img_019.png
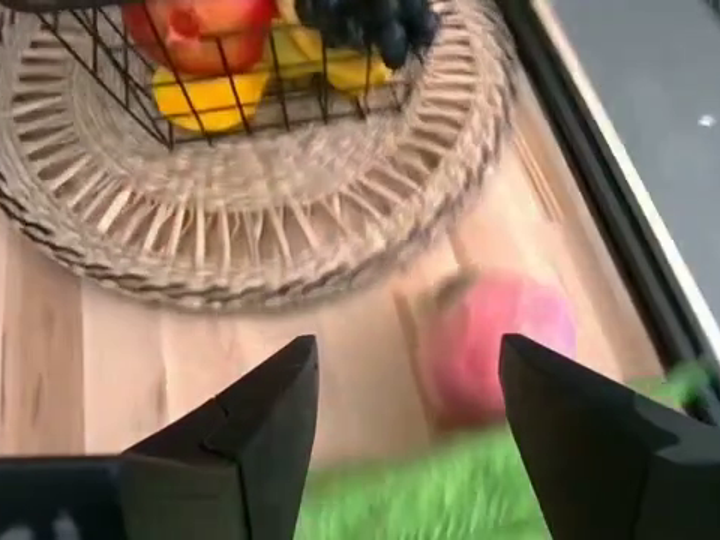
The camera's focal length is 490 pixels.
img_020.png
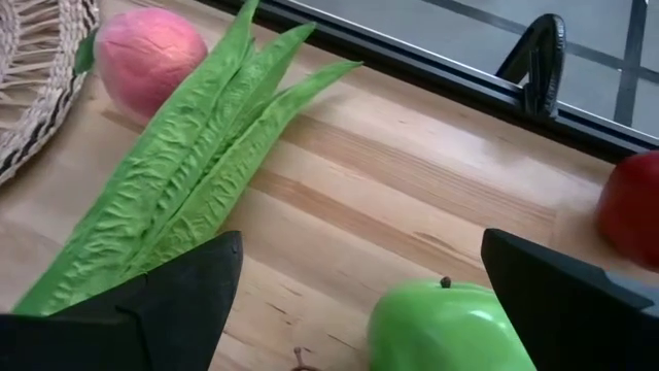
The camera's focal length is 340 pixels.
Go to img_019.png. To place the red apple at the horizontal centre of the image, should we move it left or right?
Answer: Right.
